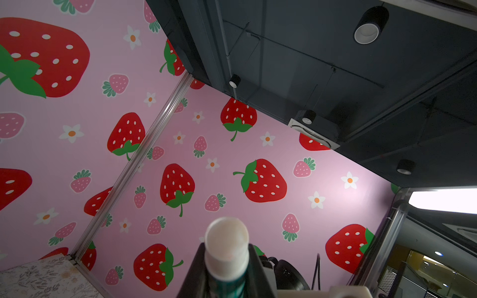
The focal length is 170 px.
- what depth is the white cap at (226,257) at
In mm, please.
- About 63 mm.
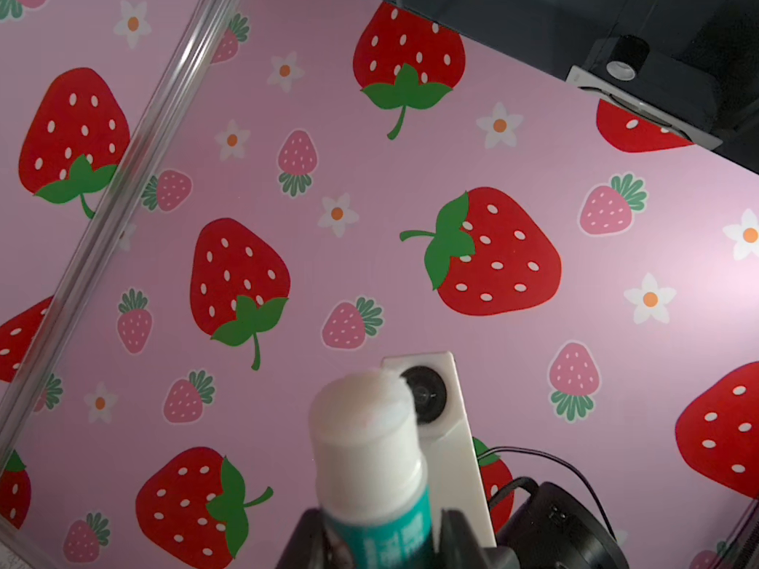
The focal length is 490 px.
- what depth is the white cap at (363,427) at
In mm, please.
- About 70 mm.
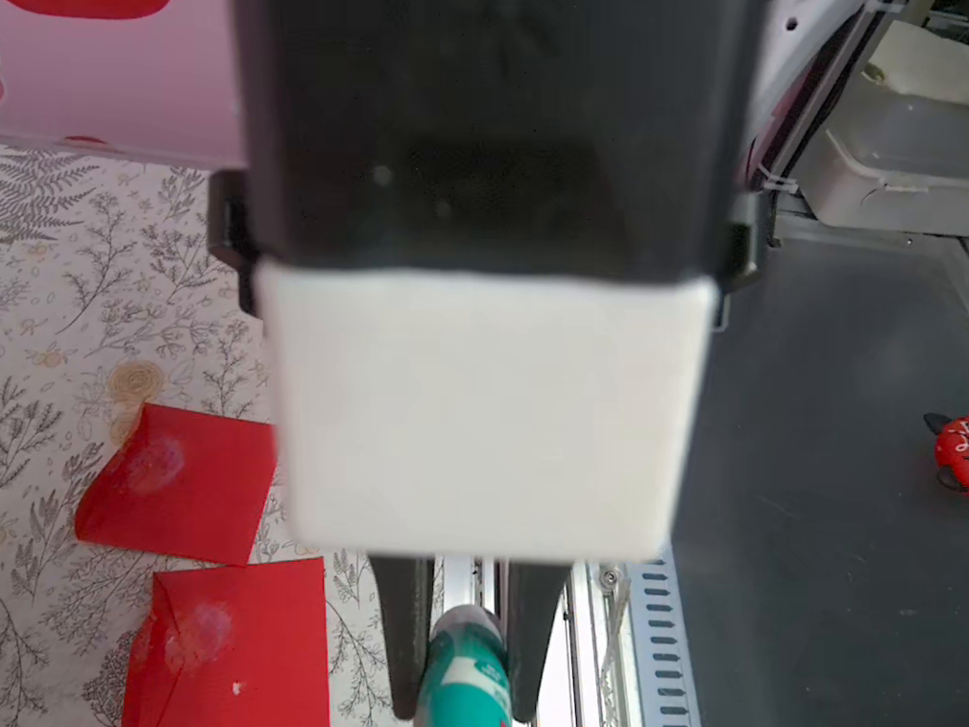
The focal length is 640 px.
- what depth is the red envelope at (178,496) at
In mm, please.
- About 430 mm.
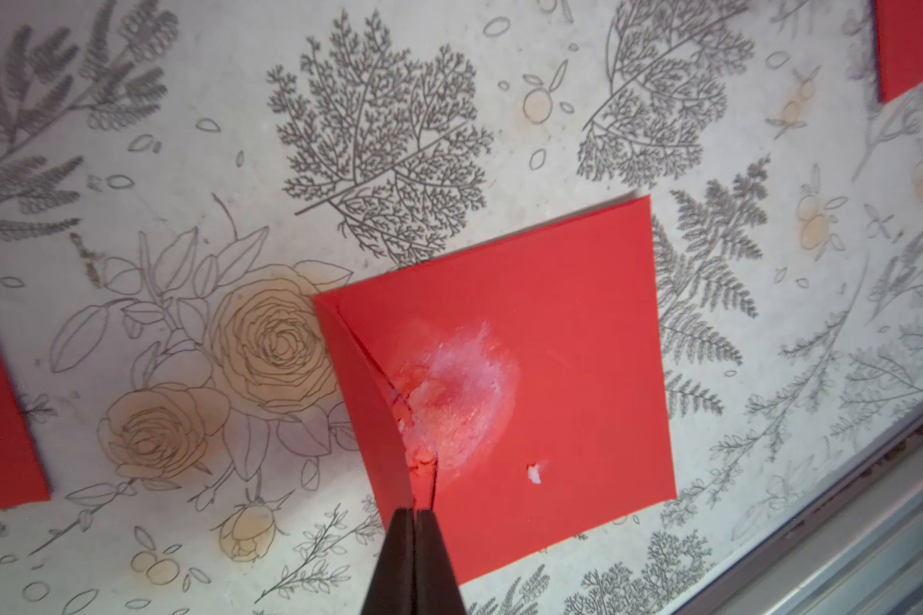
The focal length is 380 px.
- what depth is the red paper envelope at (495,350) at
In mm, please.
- About 121 mm.
